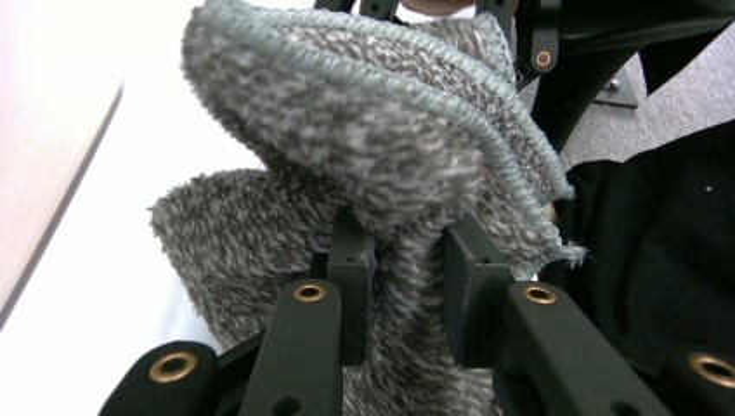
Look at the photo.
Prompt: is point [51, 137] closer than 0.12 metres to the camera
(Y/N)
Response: N.

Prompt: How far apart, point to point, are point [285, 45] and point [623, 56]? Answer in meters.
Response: As the crow flies, point [285, 45] to point [623, 56] is 0.413 metres.

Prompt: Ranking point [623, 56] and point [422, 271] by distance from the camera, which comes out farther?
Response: Of the two, point [623, 56] and point [422, 271], the farther is point [623, 56].

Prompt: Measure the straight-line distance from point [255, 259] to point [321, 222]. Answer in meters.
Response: Point [321, 222] lies at a distance from point [255, 259] of about 0.026 metres.

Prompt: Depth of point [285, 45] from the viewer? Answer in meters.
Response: Point [285, 45] appears at a camera distance of 0.085 metres.

